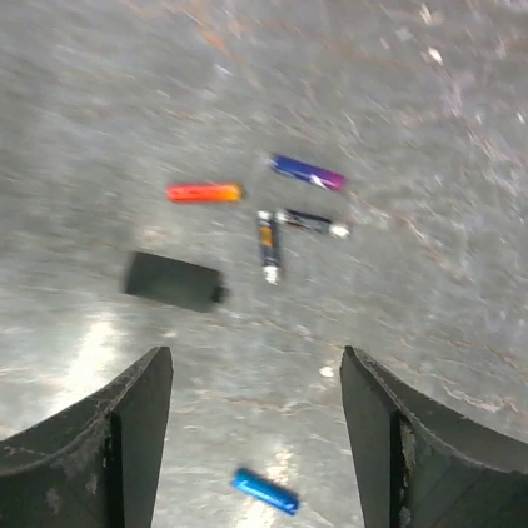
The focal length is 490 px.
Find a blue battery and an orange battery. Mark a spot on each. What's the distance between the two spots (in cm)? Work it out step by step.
Blue battery: pixel (245, 482), depth ~ 29.6 cm
Orange battery: pixel (182, 193), depth ~ 29.2 cm
Offset across the image ~ 17.8 cm
Depth offset = 29.6 - 29.2 = 0.4 cm
Total distance = sqrt(offset across the image**2 + depth offset**2) = sqrt(17.8**2 + 0.4**2) = 17.8 cm
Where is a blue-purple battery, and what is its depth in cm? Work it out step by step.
Pixel: (284, 165)
Edge pixels: (271, 161), (343, 185)
Span in the image = sqrt((343 - 271)**2 + (185 - 161)**2) = 76 px
Real span ~ 4.5 cm
Distance = focal length * real span / span in the image = 490 * 4.5 / 76 = 29.0 cm
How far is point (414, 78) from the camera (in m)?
0.295
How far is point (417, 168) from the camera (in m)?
0.296
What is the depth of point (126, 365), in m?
0.304
